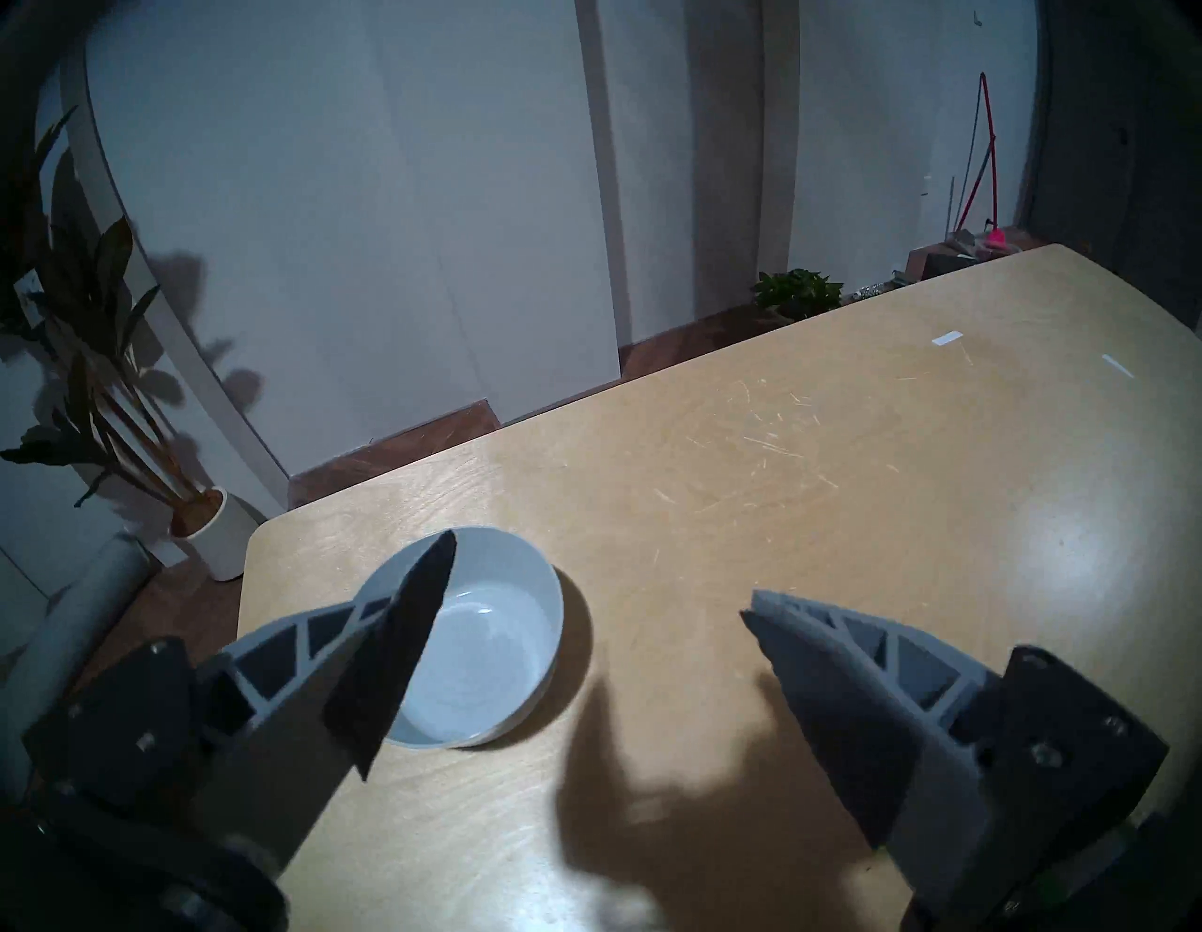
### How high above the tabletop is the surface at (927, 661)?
171 millimetres

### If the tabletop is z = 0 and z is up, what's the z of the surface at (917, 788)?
172 millimetres

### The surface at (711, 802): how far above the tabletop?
0 millimetres

